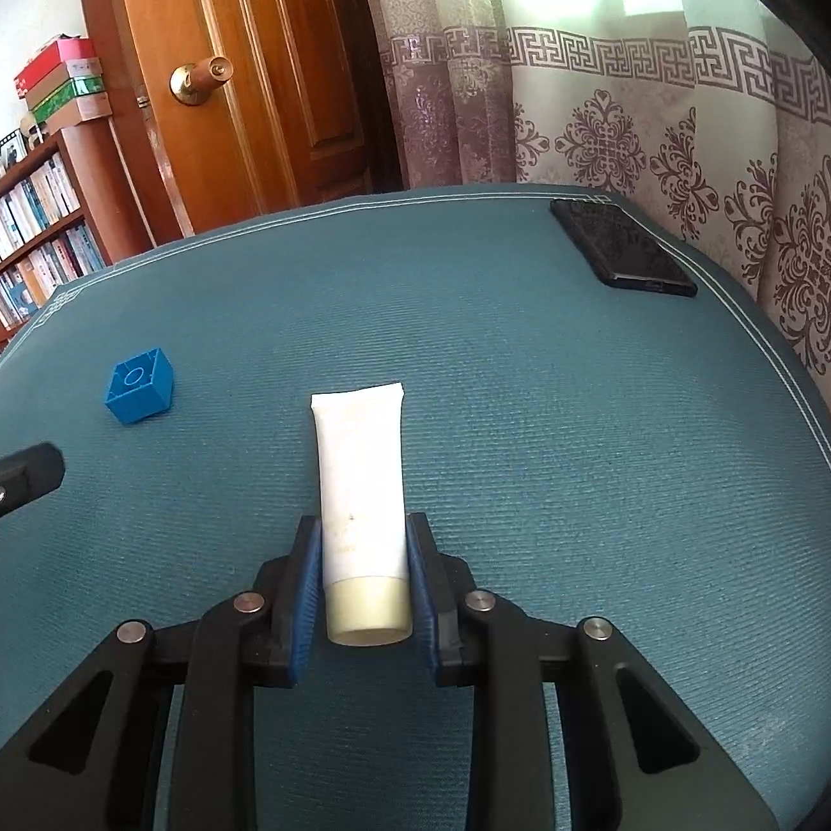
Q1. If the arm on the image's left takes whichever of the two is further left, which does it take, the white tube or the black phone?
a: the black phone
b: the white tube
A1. b

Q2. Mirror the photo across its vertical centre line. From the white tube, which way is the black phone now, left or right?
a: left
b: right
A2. a

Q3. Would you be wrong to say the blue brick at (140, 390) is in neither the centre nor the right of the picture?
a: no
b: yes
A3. a

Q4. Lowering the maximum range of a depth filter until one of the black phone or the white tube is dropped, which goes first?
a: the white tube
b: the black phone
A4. b

